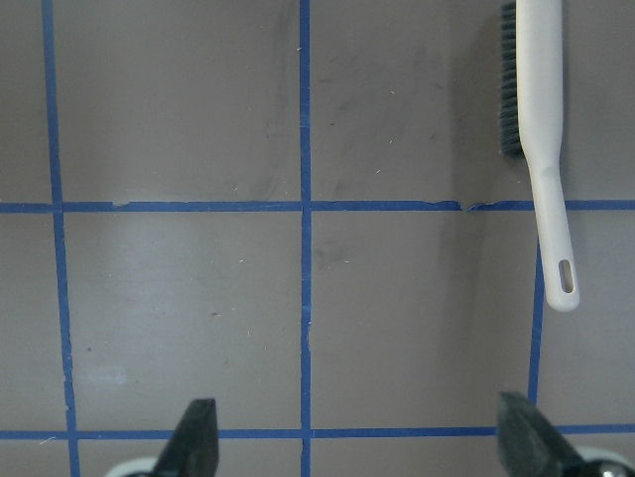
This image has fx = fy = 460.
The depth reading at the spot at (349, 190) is 45.1 centimetres.
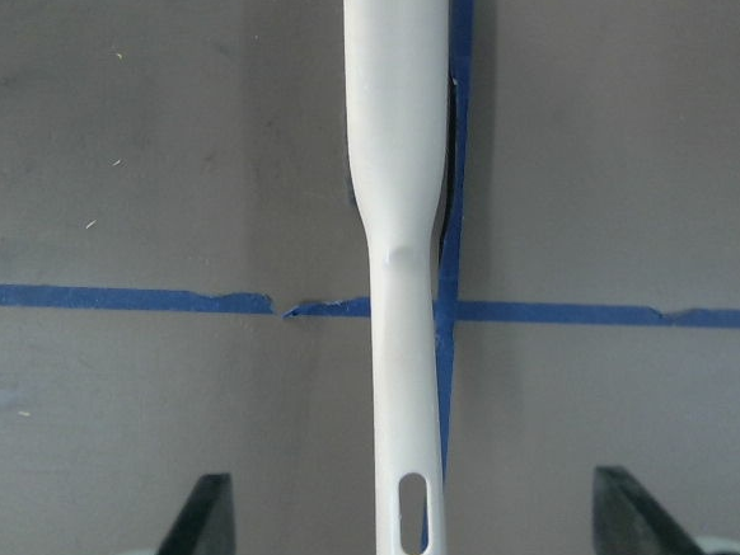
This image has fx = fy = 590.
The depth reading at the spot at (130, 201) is 26.6 centimetres.
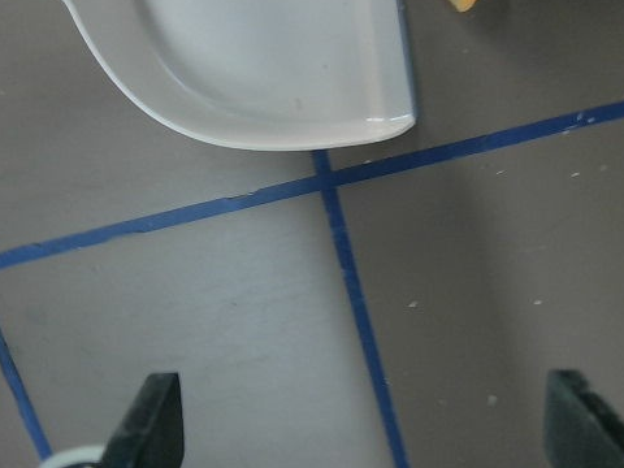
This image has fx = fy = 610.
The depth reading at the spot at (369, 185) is 37.3 centimetres.
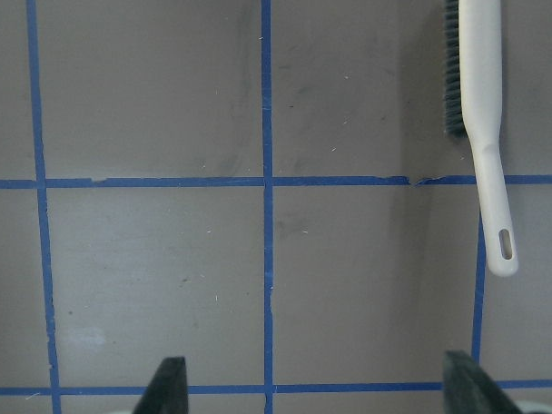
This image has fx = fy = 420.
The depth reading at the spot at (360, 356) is 47.7 centimetres.
